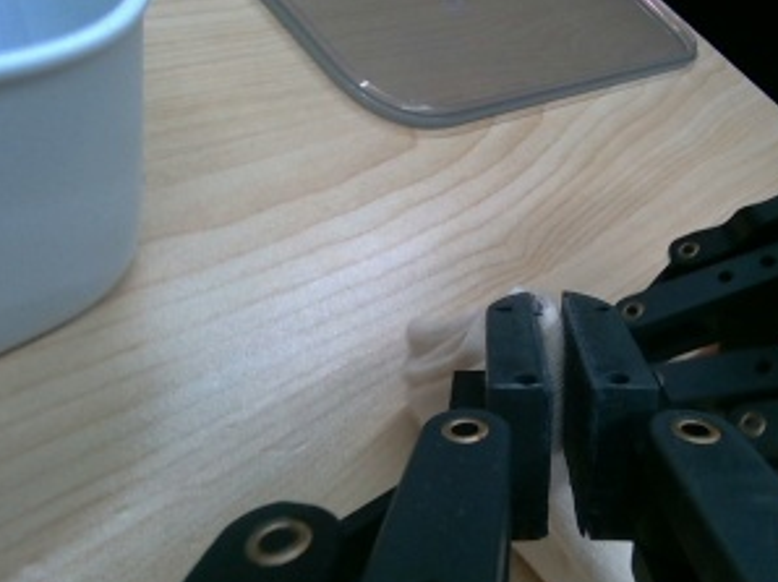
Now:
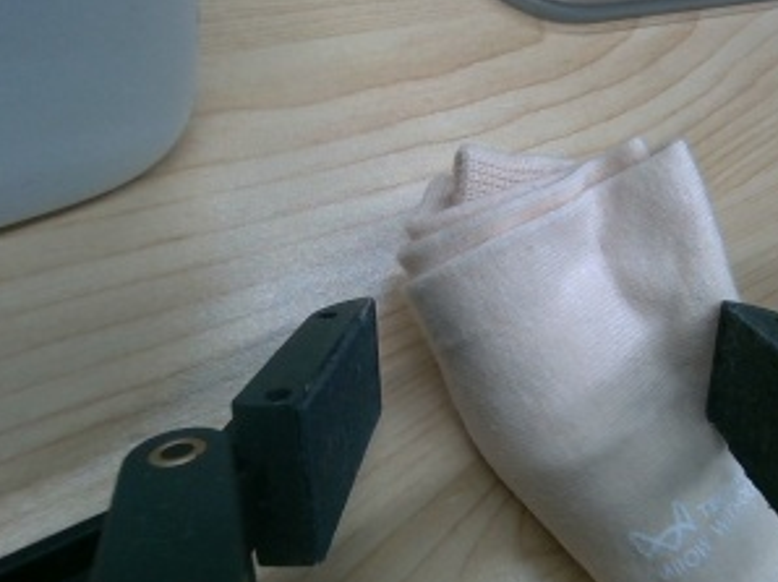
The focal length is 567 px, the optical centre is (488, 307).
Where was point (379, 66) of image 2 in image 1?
[284, 184]
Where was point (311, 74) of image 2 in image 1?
[228, 198]
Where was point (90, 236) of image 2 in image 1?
[61, 354]
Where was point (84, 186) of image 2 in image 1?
[57, 316]
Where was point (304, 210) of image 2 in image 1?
[235, 310]
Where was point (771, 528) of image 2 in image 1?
hidden
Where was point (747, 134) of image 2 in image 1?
[591, 201]
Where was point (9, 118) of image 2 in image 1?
[12, 279]
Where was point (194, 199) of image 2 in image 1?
[143, 314]
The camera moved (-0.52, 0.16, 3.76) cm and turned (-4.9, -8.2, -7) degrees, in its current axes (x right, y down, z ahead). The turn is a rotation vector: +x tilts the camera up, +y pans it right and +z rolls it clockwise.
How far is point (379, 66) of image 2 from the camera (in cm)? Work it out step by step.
In image 1: (284, 184)
Lens distortion: small
With the camera's turn undone = (284, 184) rotated by (4.9, 8.2, 7) degrees = (387, 119)
Shift in y = 119 - 66 = 53 px
Pixels from centre = 119 - 307 = -188 px
Depth = (focal length * move down - pixels from centre * move ahead) / shift = (567 * 0.16 - (-188) * 3.76) / 53 = (90.72 - (-706.88)) / 53 = 797.6 / 53 = 15.0 cm
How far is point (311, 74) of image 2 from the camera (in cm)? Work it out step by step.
In image 1: (228, 198)
Lens distortion: small
With the camera's turn undone = (228, 198) rotated by (4.9, 8.2, 7) degrees = (333, 128)
Shift in y = 128 - 74 = 54 px
Pixels from centre = 128 - 307 = -179 px
Depth = (focal length * move down - pixels from centre * move ahead) / shift = (567 * 0.16 - (-179) * 3.76) / 54 = (90.72 - (-673.04)) / 54 = 763.76 / 54 = 14.1 cm
